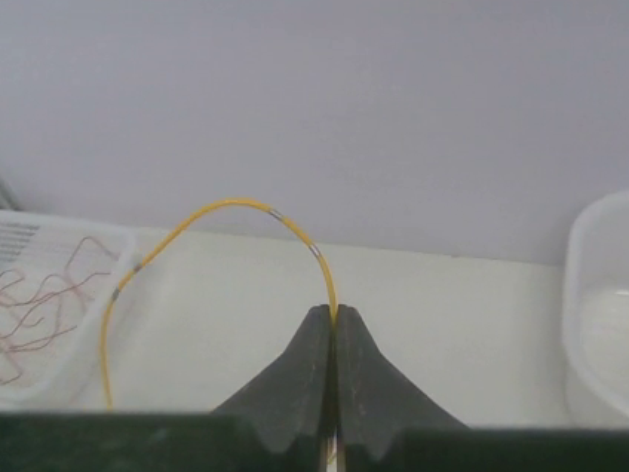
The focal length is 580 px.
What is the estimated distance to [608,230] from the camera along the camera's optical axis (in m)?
0.667

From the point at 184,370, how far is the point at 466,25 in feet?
1.773

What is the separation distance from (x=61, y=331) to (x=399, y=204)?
517 mm

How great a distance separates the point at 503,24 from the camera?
562mm

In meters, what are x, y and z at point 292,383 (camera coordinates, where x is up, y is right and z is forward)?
(-0.024, -0.004, 0.093)

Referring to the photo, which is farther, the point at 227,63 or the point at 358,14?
the point at 227,63

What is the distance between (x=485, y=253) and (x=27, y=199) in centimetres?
76.3

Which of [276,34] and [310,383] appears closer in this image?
[310,383]

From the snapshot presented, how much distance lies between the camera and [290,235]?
2.921 ft

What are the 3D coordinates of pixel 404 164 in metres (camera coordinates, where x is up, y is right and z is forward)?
(0.091, 0.112, 0.726)

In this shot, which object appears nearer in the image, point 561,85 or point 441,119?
point 561,85

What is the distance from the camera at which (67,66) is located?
74.4cm

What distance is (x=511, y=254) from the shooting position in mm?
800

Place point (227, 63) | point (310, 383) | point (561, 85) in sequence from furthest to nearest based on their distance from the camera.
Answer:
1. point (227, 63)
2. point (561, 85)
3. point (310, 383)

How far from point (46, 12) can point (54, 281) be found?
1.333 feet

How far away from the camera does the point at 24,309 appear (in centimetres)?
87.6

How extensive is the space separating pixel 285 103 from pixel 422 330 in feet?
1.111

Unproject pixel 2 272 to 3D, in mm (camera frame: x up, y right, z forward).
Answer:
(-59, -508, 942)

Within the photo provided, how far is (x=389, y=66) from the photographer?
629 millimetres

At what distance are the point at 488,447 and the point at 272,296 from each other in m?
0.807

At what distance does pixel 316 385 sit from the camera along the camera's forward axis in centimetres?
9.3

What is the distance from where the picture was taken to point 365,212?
2.655ft

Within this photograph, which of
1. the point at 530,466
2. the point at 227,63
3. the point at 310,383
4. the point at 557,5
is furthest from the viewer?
the point at 227,63
